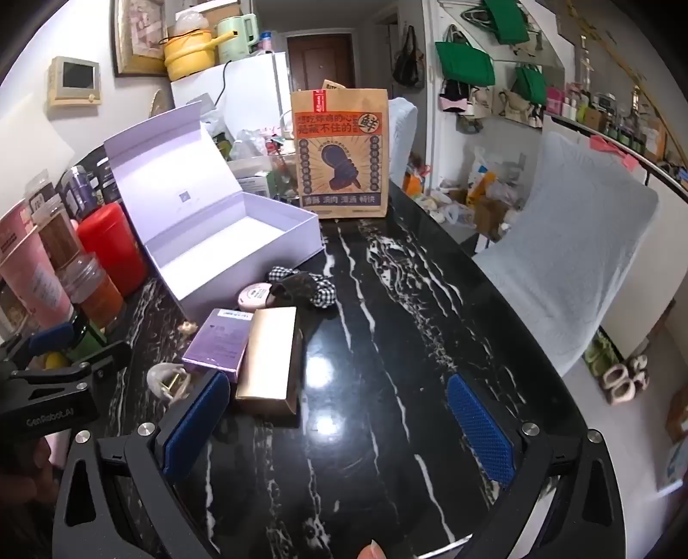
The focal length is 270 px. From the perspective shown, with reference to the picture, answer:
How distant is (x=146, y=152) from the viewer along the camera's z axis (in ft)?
1.224

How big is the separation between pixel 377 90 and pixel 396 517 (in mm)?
507

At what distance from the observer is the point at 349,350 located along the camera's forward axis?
267 millimetres

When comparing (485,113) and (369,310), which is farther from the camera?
(485,113)

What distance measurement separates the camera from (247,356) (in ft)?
0.733

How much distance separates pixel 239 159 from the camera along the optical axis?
54.4cm

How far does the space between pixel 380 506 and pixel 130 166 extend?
636mm

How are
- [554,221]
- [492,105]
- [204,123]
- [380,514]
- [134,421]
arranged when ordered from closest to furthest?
[380,514], [134,421], [204,123], [554,221], [492,105]

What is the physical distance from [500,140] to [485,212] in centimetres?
83.5

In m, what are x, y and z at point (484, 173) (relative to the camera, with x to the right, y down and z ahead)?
(1.138, -0.943, 1.691)

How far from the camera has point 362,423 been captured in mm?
209

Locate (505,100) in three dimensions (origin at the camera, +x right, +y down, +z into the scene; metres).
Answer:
(1.435, -1.660, 1.481)

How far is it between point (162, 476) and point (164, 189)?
509 millimetres

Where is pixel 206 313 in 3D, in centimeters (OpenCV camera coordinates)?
(-15.9, 2.4, 29.0)

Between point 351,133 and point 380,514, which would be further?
point 351,133

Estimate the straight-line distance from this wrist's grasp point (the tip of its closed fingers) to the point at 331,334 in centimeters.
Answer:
15.6

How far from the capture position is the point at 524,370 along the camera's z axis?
22.3 cm

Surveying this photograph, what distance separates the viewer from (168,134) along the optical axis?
0.399m

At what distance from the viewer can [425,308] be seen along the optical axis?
0.301 metres

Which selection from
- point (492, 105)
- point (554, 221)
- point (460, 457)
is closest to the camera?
point (460, 457)

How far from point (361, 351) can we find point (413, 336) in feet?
0.193

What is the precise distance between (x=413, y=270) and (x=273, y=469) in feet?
0.962

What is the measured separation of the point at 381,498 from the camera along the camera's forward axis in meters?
0.159

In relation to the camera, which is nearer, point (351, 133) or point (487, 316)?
point (487, 316)

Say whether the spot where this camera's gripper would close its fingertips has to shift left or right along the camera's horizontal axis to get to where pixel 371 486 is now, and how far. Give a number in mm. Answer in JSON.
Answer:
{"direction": "right", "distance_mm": 25}

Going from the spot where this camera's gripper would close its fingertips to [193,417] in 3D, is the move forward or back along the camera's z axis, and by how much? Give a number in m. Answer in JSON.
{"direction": "back", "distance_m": 0.056}

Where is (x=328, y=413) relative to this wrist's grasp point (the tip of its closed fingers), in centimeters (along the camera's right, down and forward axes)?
(-1.0, 7.0, 9.0)
